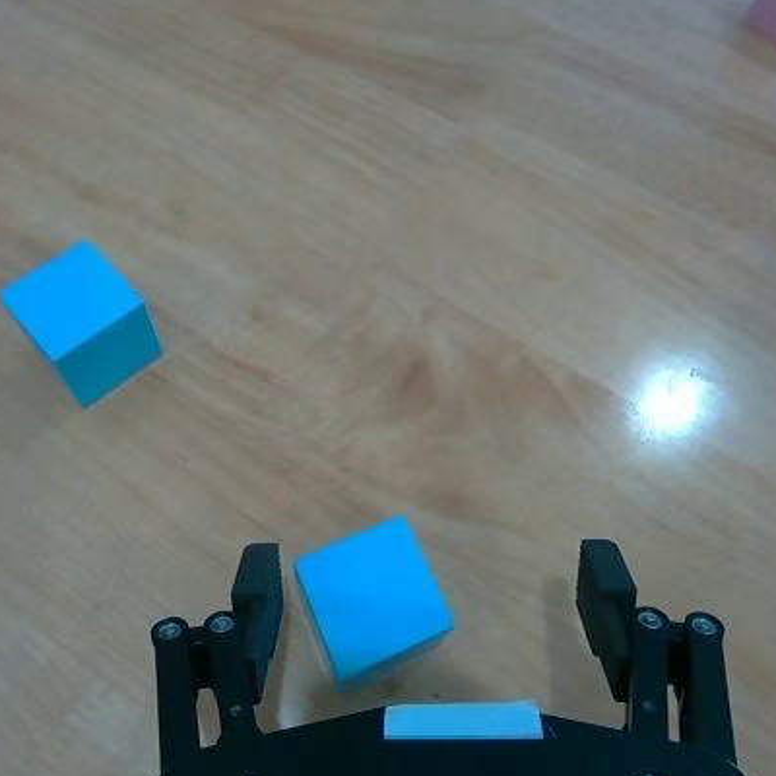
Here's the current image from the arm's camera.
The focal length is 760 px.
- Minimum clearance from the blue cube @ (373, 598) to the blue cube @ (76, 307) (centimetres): 8.4 centimeters
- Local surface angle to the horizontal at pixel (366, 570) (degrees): 1°
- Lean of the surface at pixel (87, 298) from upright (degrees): 89°
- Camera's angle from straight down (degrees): 27°
